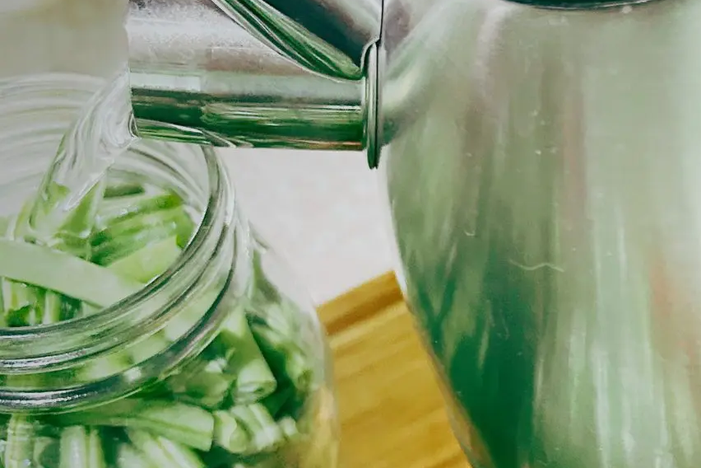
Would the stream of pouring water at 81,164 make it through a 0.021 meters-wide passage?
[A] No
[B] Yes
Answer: B
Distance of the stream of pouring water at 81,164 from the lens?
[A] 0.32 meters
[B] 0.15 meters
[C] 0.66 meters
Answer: A
